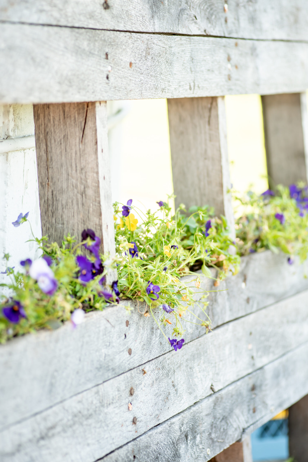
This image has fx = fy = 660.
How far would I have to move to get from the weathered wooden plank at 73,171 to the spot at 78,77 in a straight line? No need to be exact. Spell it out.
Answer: five inches
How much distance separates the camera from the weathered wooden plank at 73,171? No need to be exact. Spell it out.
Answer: thirty-seven inches
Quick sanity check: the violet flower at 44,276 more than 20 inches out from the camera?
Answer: yes
